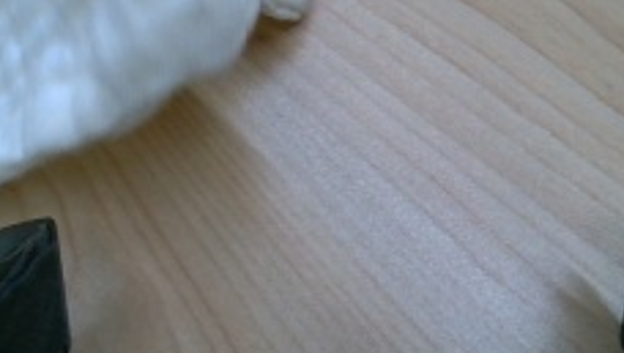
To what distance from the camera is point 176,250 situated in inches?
3.98

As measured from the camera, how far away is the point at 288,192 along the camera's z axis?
107 millimetres

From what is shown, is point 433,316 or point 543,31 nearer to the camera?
point 433,316

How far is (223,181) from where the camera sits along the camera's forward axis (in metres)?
0.107

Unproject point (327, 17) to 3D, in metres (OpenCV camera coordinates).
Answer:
(0.003, -0.033, 0.126)

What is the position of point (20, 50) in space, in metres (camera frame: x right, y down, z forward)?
(-0.046, -0.020, 0.092)

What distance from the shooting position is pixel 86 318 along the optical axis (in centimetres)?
9.5

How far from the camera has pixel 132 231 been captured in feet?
0.336

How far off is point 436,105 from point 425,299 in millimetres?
39

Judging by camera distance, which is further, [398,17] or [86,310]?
[398,17]

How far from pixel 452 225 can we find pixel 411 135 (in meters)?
0.019

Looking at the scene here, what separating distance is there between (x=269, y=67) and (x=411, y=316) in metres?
0.056

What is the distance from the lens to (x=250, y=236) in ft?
0.337

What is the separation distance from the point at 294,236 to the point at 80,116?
40 mm

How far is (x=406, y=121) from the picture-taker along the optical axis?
11.5cm

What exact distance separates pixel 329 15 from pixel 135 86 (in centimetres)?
5.3

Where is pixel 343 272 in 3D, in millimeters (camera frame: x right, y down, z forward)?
(5, 16, 101)

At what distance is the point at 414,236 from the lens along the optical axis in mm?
104

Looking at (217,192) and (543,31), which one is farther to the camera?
(543,31)

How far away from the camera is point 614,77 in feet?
0.402

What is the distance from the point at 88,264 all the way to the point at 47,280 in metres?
0.024
